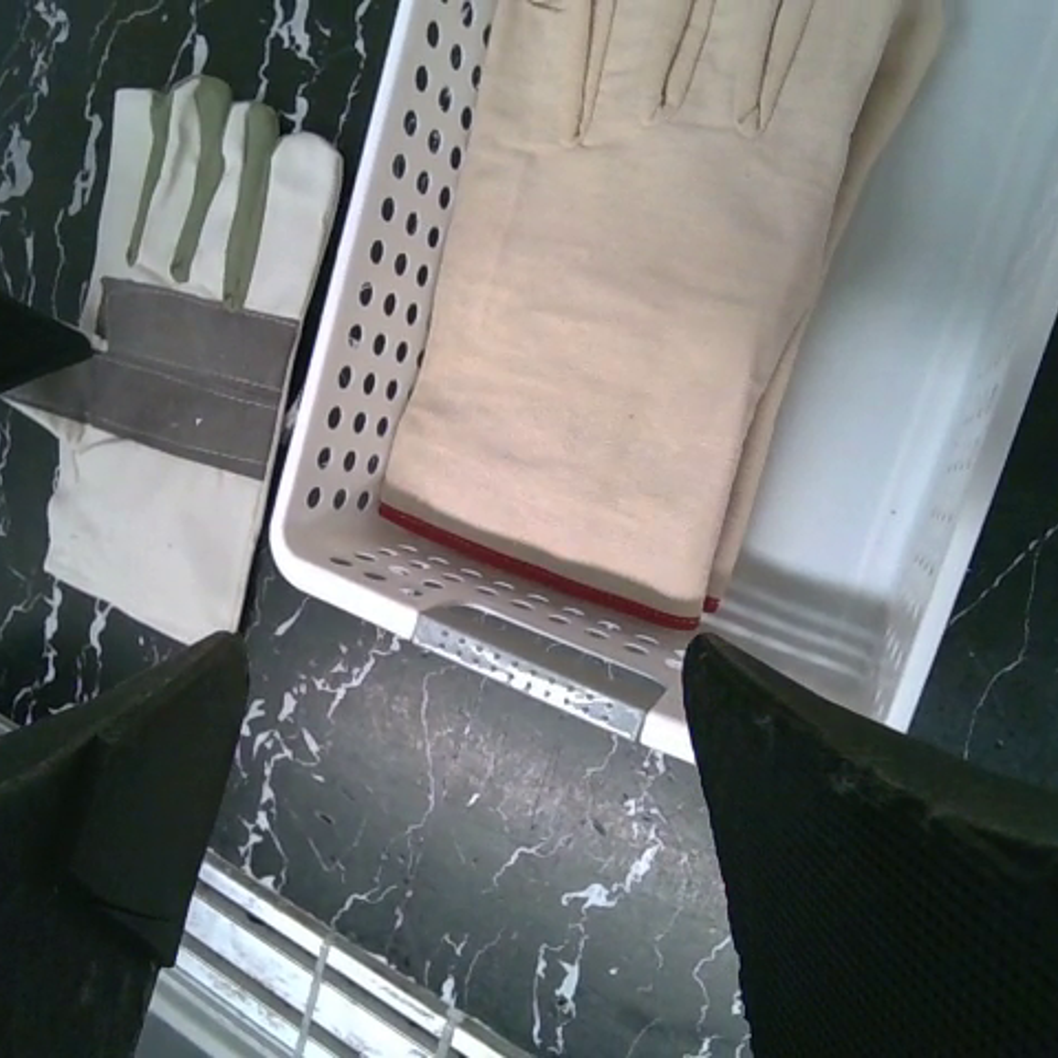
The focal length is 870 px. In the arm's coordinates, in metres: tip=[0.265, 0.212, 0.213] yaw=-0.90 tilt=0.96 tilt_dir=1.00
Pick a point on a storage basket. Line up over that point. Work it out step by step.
Storage basket: pixel (951, 274)
Where the gripper would land: (669, 608)
Offset right in the picture: about 0.088 m
Offset up in the picture: about 0.113 m
Picture right, in the arm's axes = (cos(yaw), sin(yaw)) = (cos(-0.90), sin(-0.90)) = (0.622, -0.783)
Picture up, in the arm's axes = (-sin(yaw), cos(yaw)) = (0.783, 0.622)
Move = offset right * picture right + offset up * picture up = 0.088 * (0.622, -0.783) + 0.113 * (0.783, 0.622) = (0.143, 0.001) m
Target = tip + move = (0.265, 0.212) + (0.143, 0.001) = (0.408, 0.213) m
Length of the move = sqrt(0.143^2 + 0.001^2) = 0.143 m
Lined up to begin with (within 0.02 m)? 0.143 >= 0.02, so no
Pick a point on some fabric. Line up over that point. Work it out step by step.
Fabric: pixel (657, 164)
Where the gripper would land: (669, 608)
Offset right in the picture: about -0.001 m
Offset up in the picture: about 0.148 m
Picture right, in the arm's axes = (cos(yaw), sin(yaw)) = (cos(-0.90), sin(-0.90)) = (0.622, -0.783)
Picture up, in the arm's axes = (-sin(yaw), cos(yaw)) = (0.783, 0.622)
Move = offset right * picture right + offset up * picture up = -0.001 * (0.622, -0.783) + 0.148 * (0.783, 0.622) = (0.115, 0.093) m
Target = tip + move = (0.265, 0.212) + (0.115, 0.093) = (0.380, 0.305) m
Length of the move = sqrt(0.115^2 + 0.093^2) = 0.148 m
Lined up to begin with (within 0.02 m)? 0.148 >= 0.02, so no
